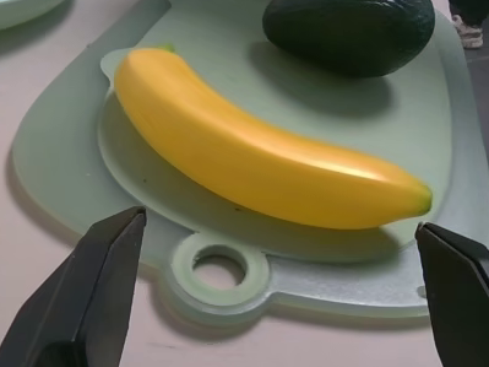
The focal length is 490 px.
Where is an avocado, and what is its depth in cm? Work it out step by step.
Pixel: (357, 21)
Edge pixels: (262, 21), (434, 21)
Size in pixels = 434 − 262 = 172 px
True size ≈ 9.0 cm
Depth = focal length × true size / size in pixels = 490 × 9.0 / 172 = 25.6 cm
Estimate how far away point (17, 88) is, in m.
0.23
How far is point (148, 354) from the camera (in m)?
0.15
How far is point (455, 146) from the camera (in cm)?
24.3
